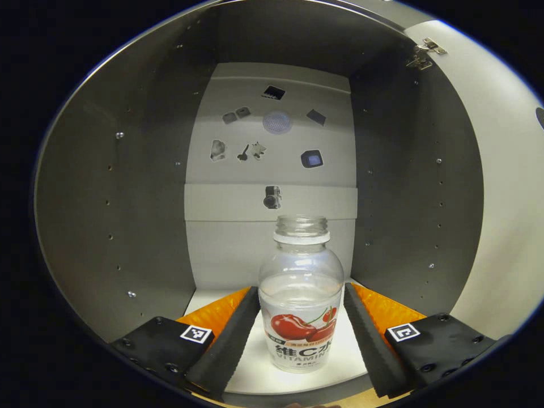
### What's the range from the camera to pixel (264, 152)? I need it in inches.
Somewhere near 13.9 in.

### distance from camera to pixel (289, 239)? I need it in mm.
That's 119 mm.

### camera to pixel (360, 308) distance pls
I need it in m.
Roughly 0.095 m.

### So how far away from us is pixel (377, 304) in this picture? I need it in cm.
It's roughly 9.4 cm from the lens.

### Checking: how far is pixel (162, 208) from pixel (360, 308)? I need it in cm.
Roughly 28.2 cm.

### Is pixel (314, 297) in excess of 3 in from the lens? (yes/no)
Yes

